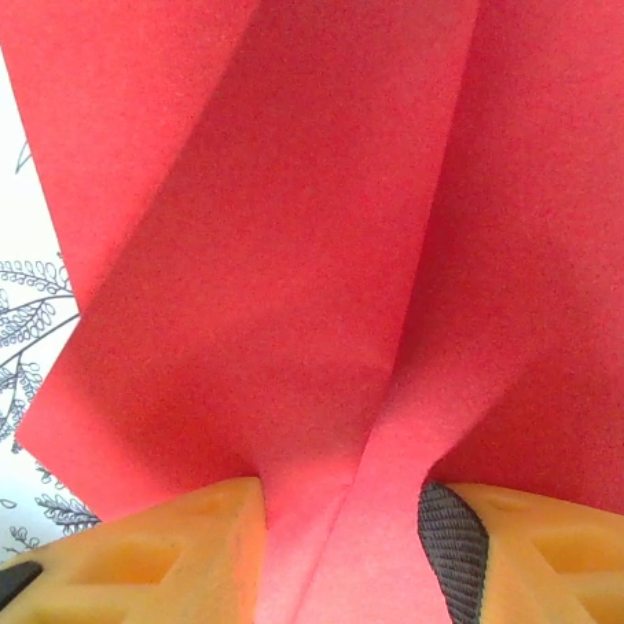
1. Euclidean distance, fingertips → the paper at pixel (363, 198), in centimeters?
Approximately 5.2 centimeters.
